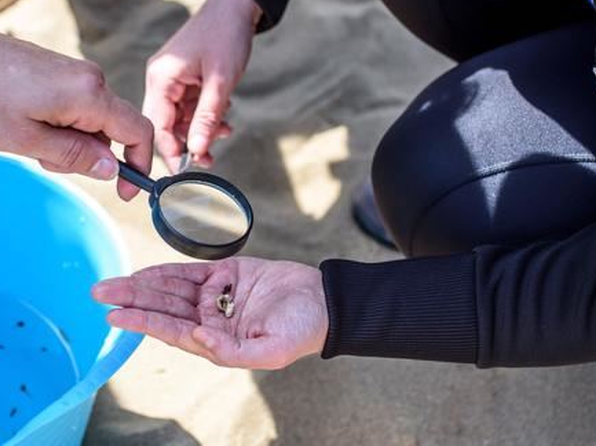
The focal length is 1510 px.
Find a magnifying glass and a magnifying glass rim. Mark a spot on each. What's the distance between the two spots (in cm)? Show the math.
Magnifying glass: at (196, 212), depth ~ 103.2 cm
Magnifying glass rim: at (185, 240), depth ~ 100.1 cm
Gap in the image plane ~ 1.8 cm
Depth gap = 103.2 - 100.1 = 3.1 cm
Distance = sqrt(gap in the image plane**2 + depth gap**2) = sqrt(1.8**2 + 3.1**2) = 3.6 cm
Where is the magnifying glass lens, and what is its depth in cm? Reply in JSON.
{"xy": [203, 212], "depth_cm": 103.6}
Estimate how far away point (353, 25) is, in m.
1.412
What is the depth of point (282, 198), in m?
1.264
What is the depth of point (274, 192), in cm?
126.8
